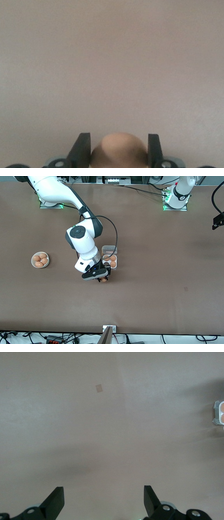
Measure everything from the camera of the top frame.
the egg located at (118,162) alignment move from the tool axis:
0 millimeters to the left; 3 millimeters down
